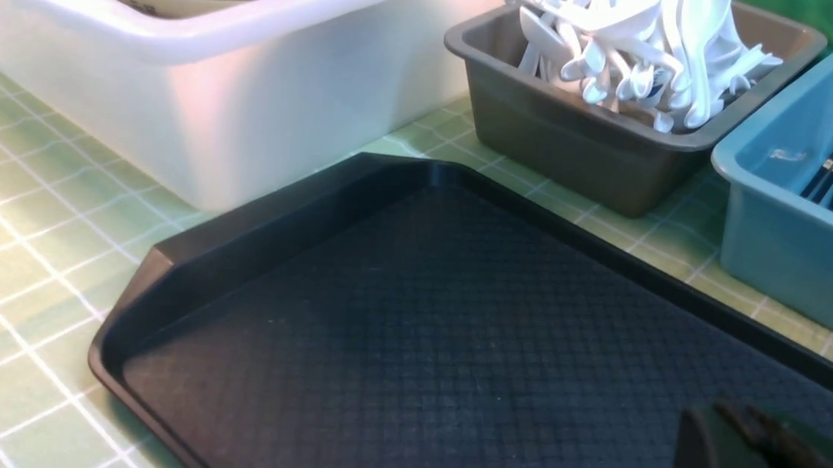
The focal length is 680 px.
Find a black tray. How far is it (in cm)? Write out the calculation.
Location: (436, 330)
Edges: (92, 343), (795, 343)
Apparent span = 795 − 92 = 703 px
Physical span ≈ 40.6 cm
Depth = focal length × physical span ÷ apparent span = 680 × 40.6 ÷ 703 = 39.3 cm
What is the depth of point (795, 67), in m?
0.55
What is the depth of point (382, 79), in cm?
53.9
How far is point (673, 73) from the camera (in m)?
0.45
